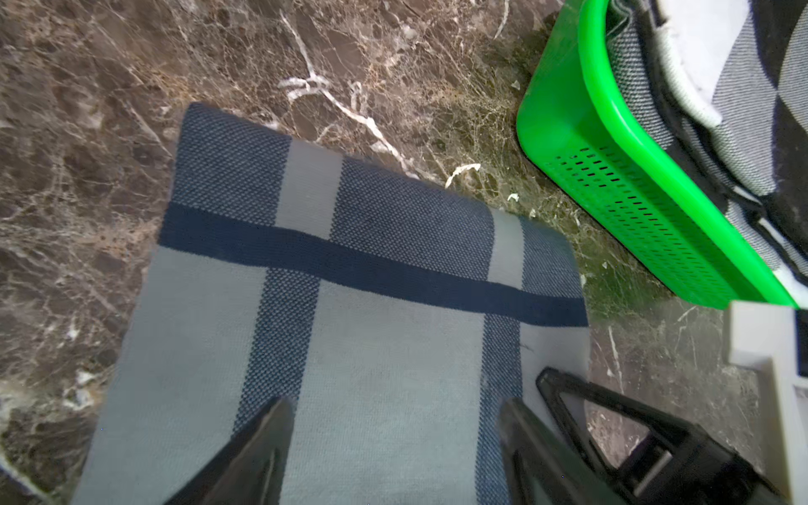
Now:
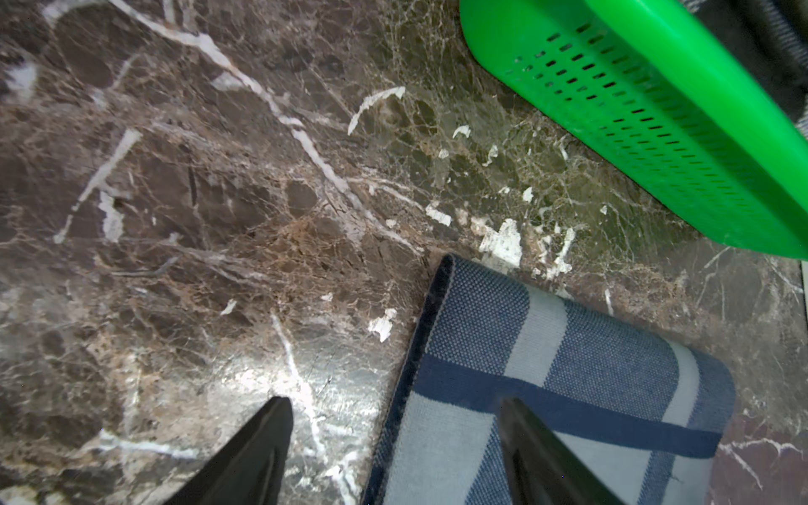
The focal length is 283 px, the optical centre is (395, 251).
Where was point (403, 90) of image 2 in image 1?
[479, 165]
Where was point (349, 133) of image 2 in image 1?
[445, 188]
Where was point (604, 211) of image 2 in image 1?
[605, 266]
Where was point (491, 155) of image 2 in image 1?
[531, 215]
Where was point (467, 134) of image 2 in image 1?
[516, 199]
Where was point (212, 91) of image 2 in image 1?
[370, 151]
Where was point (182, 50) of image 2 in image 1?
[357, 125]
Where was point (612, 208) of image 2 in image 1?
[610, 264]
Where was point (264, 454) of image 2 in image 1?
on the gripper
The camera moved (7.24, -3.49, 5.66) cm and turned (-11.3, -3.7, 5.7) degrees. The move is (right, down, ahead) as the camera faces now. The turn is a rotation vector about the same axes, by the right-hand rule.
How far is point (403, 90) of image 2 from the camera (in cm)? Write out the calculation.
In image 1: (479, 165)
Lens distortion: small, but non-square pixels can throw off triangulation
Depth ≈ 16.2 cm
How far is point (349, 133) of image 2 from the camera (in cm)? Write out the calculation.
In image 1: (445, 188)
Lens distortion: small
With the camera's turn undone = (445, 188) rotated by (11.3, 3.7, -5.7) degrees = (458, 118)
Parallax in x = 458 − 349 = 109 px
Pixels from centre = 458 − 395 = 63 px
Depth = (focal length × move right − pixels from centre × move ahead) ÷ parallax = (283 × 7.24 − 63 × 5.66) ÷ 109 = (2048.92 − 356.58) ÷ 109 = 1692.34 ÷ 109 = 15.5 cm
